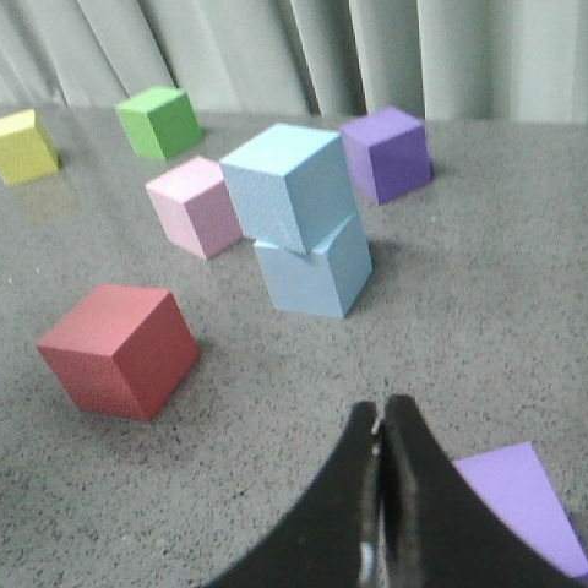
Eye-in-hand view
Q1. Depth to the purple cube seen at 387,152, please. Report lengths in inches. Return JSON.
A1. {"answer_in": 21.3}

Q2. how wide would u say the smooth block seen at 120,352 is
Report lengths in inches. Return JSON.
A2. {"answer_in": 3.6}

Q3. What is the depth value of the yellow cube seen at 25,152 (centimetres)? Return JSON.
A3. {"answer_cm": 71.9}

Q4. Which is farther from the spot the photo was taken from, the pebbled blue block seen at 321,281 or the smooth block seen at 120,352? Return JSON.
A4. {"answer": "pebbled blue block"}

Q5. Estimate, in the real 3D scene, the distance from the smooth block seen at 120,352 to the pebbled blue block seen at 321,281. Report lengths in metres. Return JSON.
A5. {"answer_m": 0.136}

